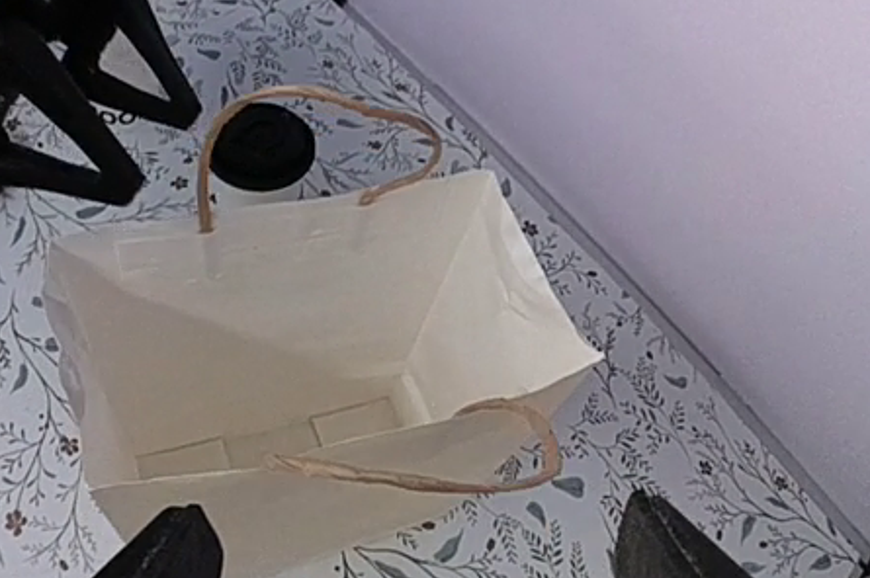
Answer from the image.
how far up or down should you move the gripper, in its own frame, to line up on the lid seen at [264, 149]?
Move 9.4 centimetres down.

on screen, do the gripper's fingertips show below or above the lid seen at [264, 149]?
In the frame, the gripper's fingertips are below the lid seen at [264, 149].

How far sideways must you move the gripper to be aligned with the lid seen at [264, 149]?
10.7 centimetres left or so.

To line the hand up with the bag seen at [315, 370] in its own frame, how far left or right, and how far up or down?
Move 5.4 centimetres left and 17.8 centimetres down.

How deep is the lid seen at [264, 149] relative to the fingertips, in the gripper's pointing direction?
Approximately 41.4 centimetres.

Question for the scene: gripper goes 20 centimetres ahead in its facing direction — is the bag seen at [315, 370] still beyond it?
Yes

